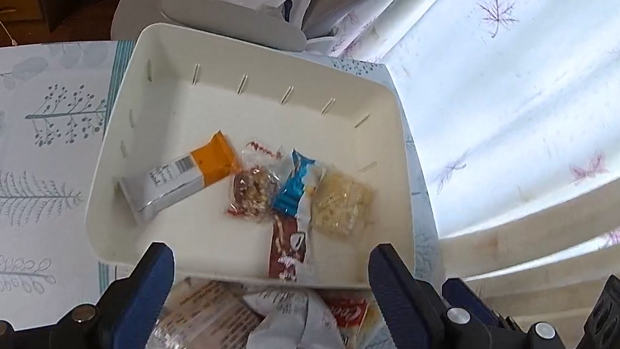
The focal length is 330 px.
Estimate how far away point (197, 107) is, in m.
0.392
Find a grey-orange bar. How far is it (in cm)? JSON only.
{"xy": [182, 176], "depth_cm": 33.4}
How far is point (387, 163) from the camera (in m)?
0.385
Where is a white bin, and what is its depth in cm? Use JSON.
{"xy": [174, 81], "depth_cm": 39.3}
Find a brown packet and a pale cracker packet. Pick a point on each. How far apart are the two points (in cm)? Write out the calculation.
Brown packet: pixel (287, 248), depth ≈ 34.3 cm
Pale cracker packet: pixel (342, 206), depth ≈ 37.1 cm
Difference in the image plane ≈ 7.7 cm
Depth difference = 37.1 - 34.3 = 2.8 cm
Total distance = sqrt(difference in the image plane^2 + depth difference^2) = sqrt(7.7^2 + 2.8^2) = 8.2 cm
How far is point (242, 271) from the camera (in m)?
0.336
